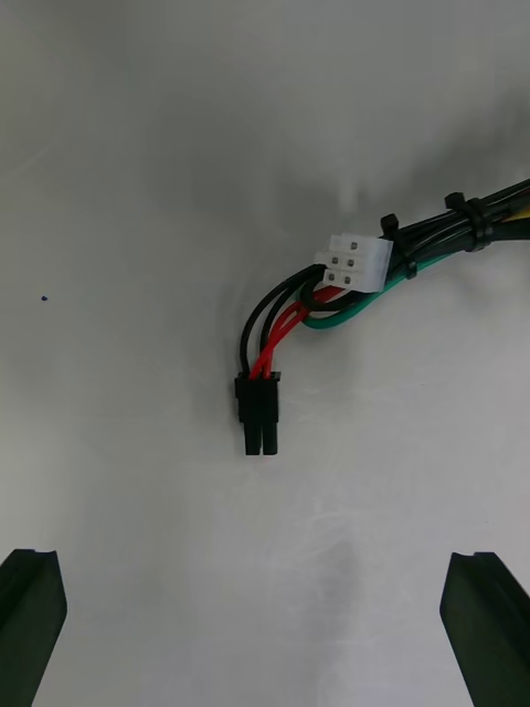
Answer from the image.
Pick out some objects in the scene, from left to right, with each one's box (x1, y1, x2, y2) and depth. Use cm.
- black cable connector: [234, 372, 280, 455]; 13.6 cm
- bundled wire harness: [235, 179, 530, 455]; 10.8 cm
- white plastic connector: [315, 234, 393, 293]; 10.8 cm

